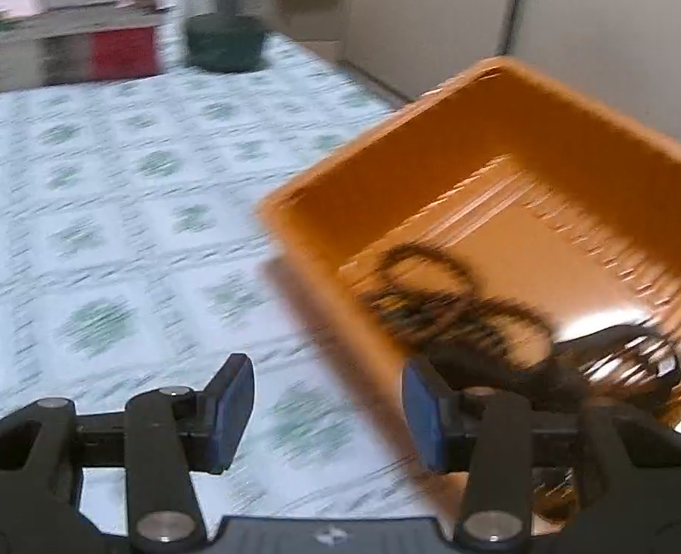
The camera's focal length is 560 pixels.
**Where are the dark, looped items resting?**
In the orange container

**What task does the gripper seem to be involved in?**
It seems to be picking up or putting away dark, looped items at an orange container.

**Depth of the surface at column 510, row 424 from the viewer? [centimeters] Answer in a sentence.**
The depth of the surface at column 510, row 424 is 8.9 cm.

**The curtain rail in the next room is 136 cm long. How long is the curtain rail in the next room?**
136 cm

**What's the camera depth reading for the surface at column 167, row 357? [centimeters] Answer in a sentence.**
The distance between the camera and the surface at column 167, row 357 comes out to 28.4 cm.

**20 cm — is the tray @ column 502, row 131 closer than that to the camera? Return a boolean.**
false

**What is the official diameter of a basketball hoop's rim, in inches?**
18 inches

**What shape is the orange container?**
It is a rectangular open container with raised sides and rounded corners.

